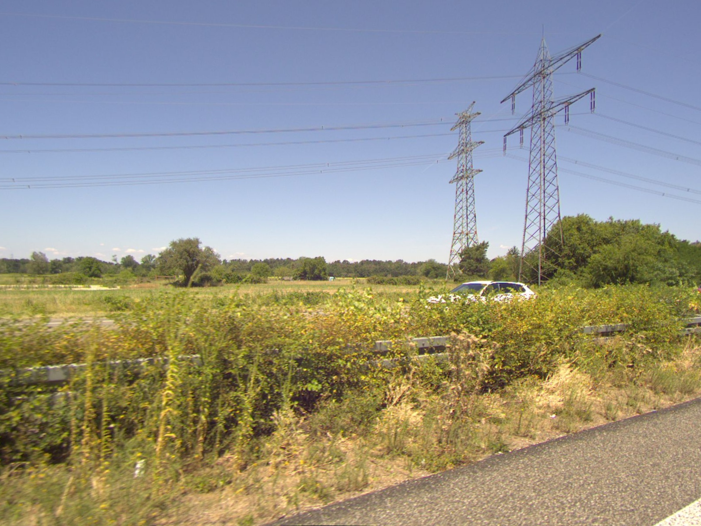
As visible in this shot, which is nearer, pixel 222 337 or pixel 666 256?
pixel 222 337

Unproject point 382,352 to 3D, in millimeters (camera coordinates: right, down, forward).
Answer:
(326, 886, 4459)

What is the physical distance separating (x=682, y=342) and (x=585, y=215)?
81.8 meters

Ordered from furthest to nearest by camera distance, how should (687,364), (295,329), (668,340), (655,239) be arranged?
1. (655,239)
2. (668,340)
3. (687,364)
4. (295,329)

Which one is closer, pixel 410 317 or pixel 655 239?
pixel 410 317

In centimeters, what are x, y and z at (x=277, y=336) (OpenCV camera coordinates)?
(-68, 66, 398)

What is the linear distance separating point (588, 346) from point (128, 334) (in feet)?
20.1

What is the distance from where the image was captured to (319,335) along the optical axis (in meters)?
4.19

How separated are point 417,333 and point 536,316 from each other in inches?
75.8

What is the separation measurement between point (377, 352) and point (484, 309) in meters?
1.71

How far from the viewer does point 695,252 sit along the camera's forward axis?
62.9 metres

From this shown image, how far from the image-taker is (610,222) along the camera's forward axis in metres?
75.1

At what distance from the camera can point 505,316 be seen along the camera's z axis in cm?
543

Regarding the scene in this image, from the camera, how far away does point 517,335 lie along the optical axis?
18.2 feet

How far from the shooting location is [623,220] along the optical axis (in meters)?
75.7

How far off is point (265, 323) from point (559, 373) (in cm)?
388

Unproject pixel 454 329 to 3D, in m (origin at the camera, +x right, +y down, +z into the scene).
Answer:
(1.22, 0.76, 5.17)

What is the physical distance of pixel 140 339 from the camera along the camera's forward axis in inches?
136

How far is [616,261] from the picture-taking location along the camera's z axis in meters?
60.7

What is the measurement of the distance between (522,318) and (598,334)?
1.89 metres

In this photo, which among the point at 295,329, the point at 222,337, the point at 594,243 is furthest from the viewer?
the point at 594,243

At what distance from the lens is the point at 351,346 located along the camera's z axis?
13.8 feet

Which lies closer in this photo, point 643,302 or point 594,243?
point 643,302
